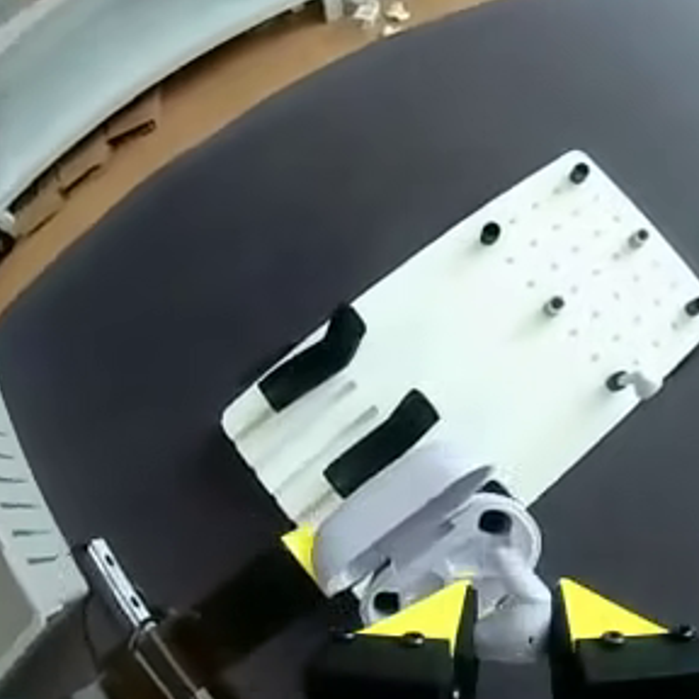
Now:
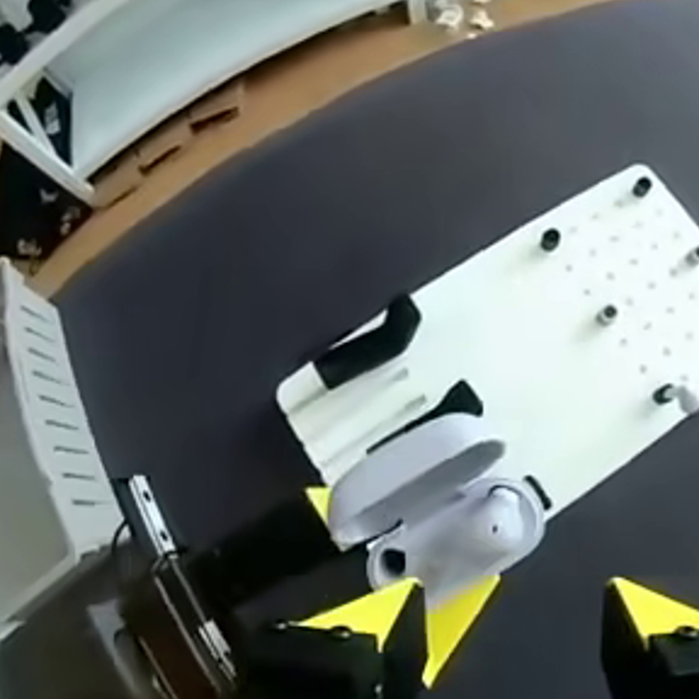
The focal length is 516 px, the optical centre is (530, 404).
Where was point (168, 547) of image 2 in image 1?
[142, 614]
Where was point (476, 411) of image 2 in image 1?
[433, 420]
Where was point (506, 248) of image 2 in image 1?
[445, 246]
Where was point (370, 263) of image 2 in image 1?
[305, 273]
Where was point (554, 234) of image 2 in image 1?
[493, 227]
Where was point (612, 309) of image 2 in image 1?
[559, 299]
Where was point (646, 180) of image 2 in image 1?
[583, 166]
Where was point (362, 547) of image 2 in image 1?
[347, 593]
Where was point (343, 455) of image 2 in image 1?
[297, 477]
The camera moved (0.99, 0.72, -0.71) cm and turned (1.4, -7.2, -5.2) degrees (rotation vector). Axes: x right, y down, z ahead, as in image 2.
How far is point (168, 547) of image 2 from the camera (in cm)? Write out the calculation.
In image 1: (142, 614)
Lens distortion: too large to triangulate
Depth ≈ 13.2 cm
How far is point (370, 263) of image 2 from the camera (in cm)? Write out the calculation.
In image 1: (305, 273)
Lens distortion: too large to triangulate
Depth ≈ 31.3 cm
